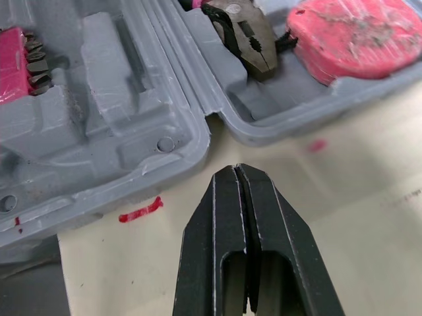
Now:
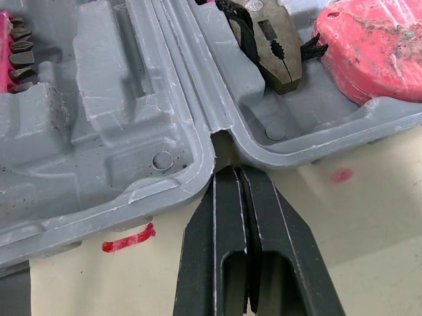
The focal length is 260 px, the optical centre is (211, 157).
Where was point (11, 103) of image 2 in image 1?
[34, 103]
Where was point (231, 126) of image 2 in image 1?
[221, 108]
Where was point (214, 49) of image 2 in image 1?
[202, 47]
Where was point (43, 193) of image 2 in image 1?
[66, 178]
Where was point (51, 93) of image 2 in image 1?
[66, 94]
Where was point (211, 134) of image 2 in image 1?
[205, 116]
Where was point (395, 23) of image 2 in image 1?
[351, 16]
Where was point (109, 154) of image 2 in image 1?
[119, 142]
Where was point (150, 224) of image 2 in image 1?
[158, 197]
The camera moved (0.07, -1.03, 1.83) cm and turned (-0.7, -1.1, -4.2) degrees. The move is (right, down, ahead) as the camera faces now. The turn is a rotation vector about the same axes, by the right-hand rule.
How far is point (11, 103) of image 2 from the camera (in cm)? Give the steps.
Same point in image 1: (34, 103)
Lens distortion: small
Without the rotation = (34, 103) rotated by (0.7, 1.1, 4.2) degrees = (45, 88)
Disparity in x = 45 - 11 = 34 px
Pixels from centre = 45 - 211 = -166 px
Depth = (focal length * move right - pixels from centre * move ahead) / disparity = (260 * 0.07 - (-166) * 1.83) / 34 = (18.2 - (-303.78)) / 34 = 321.98 / 34 = 9.5 cm
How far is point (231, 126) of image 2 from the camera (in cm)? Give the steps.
Same point in image 1: (221, 108)
Lens distortion: small
Without the rotation = (221, 108) rotated by (0.7, 1.1, 4.2) degrees = (230, 106)
Disparity in y = 106 - 126 = -20 px
Pixels from centre = 106 - 157 = -51 px
Depth = (focal length * move down - pixels from centre * move ahead) / disparity = (260 * (-1.03) - (-51) * 1.83) / (-20) = (-267.8 - (-93.33)) / (-20) = -174.47 / (-20) = 8.7 cm
